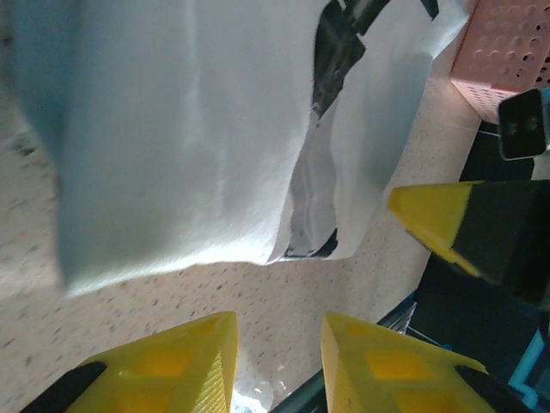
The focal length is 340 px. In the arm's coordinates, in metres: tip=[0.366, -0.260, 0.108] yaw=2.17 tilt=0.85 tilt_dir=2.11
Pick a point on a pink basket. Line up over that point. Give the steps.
Pink basket: pixel (503, 59)
Where the gripper would land: (195, 268)
Gap right in the picture ≈ 0.389 m
Gap up in the picture ≈ 0.034 m
Picture right, in the arm's axes = (cos(yaw), sin(yaw)) = (cos(2.17), sin(2.17)) = (-0.564, 0.826)
Picture up, in the arm's axes = (-sin(yaw), cos(yaw)) = (-0.826, -0.564)
Move = gap right · picture right + gap up · picture up = 0.389 · (-0.564, 0.826) + 0.034 · (-0.826, -0.564) = (-0.247, 0.302) m
New position = tip + move = (0.366, -0.260) + (-0.247, 0.302) = (0.119, 0.042) m
Distance to move = √((-0.247)² + 0.302²) = 0.390 m
Lined up before moving (within 0.02 m)? 0.390 ≥ 0.02, so no
